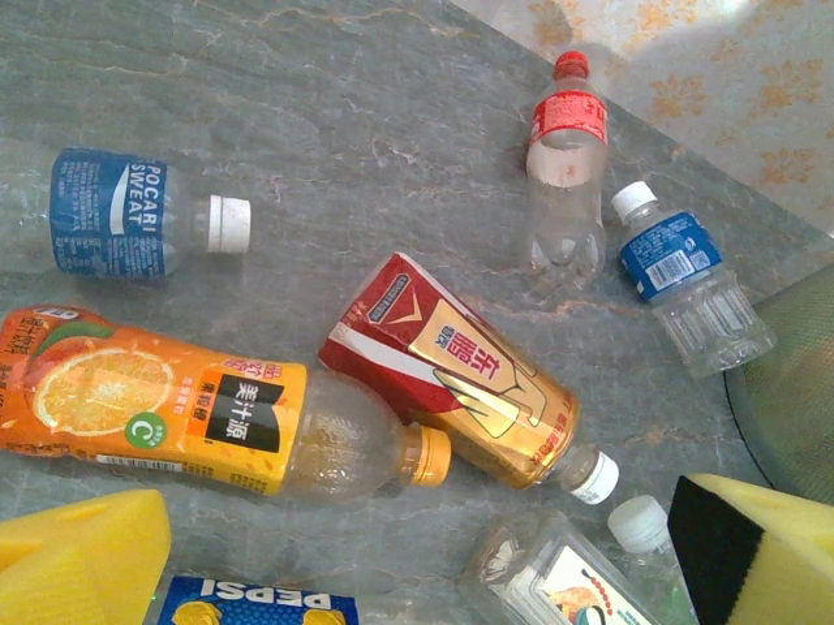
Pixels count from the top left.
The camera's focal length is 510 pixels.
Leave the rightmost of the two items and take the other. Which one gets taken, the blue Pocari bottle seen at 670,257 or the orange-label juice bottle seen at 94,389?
the orange-label juice bottle
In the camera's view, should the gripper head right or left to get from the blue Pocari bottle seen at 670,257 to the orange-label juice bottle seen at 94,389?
left
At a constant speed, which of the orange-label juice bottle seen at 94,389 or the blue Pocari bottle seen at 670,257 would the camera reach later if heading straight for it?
the blue Pocari bottle
